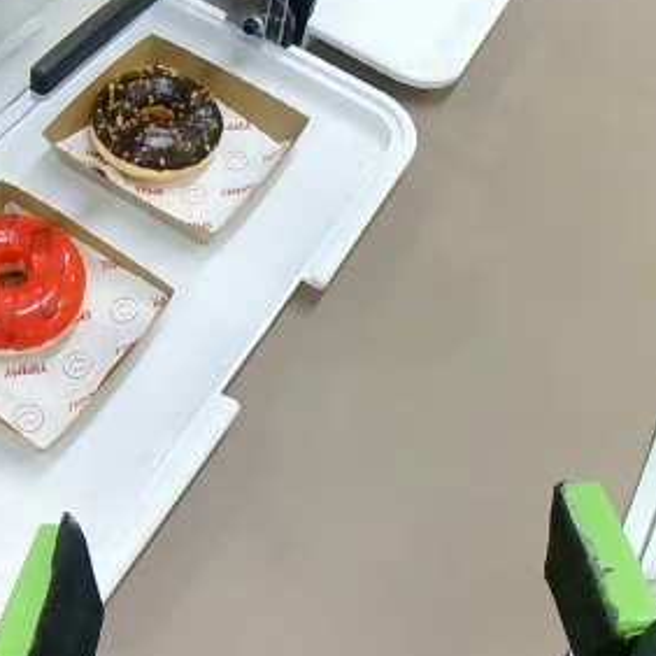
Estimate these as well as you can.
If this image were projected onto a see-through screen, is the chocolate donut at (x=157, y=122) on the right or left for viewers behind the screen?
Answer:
right
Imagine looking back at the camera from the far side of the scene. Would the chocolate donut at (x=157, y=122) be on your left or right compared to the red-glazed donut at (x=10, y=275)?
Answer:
left
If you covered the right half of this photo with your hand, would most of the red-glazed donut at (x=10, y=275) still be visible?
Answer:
yes
